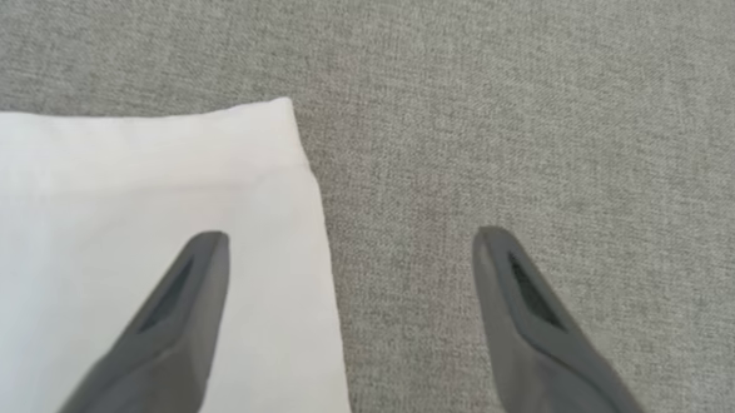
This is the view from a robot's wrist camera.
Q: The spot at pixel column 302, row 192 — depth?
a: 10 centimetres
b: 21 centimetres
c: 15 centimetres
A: c
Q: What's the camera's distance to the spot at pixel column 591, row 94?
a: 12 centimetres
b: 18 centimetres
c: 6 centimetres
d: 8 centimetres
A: b
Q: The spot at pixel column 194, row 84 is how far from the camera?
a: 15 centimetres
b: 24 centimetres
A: a
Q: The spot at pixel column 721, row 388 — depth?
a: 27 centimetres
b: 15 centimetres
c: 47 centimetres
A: b
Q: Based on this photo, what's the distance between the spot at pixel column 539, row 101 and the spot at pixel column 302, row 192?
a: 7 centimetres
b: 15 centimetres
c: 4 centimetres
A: a
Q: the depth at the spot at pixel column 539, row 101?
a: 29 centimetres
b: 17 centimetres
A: b
